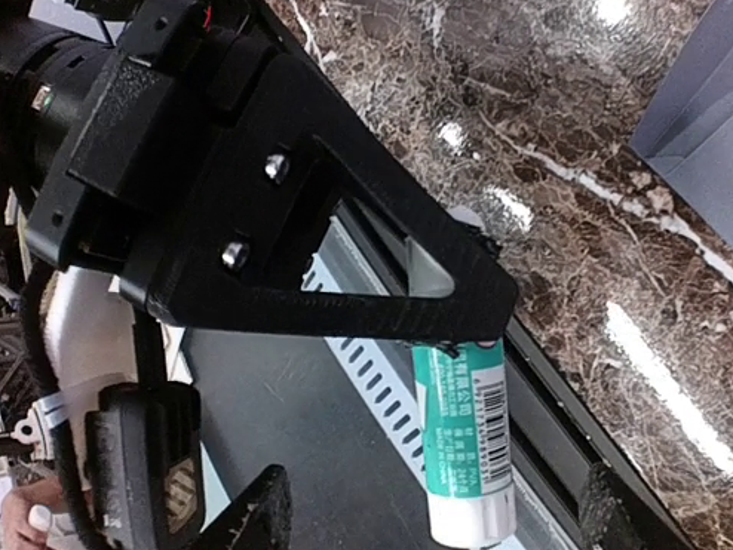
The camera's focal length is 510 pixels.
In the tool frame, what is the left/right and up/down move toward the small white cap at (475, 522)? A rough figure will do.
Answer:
0.01 meters to the right, then 0.03 meters down
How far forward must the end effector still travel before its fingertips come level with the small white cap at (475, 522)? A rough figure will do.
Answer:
around 0.01 meters
